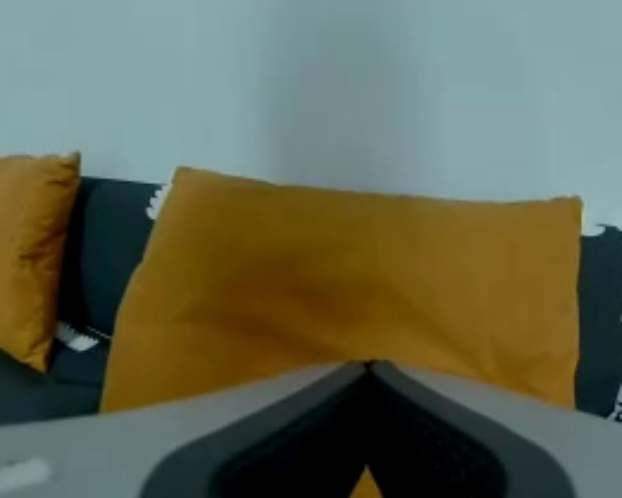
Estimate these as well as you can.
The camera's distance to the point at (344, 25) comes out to 42.6 centimetres.
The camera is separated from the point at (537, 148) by 39.1 centimetres.
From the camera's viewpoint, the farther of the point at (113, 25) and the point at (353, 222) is the point at (113, 25).
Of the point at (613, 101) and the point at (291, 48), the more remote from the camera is the point at (291, 48).
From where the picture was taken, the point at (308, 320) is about 34.0 centimetres away.
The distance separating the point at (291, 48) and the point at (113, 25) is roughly 38.8 centimetres.
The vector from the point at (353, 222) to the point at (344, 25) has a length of 28.1 centimetres.
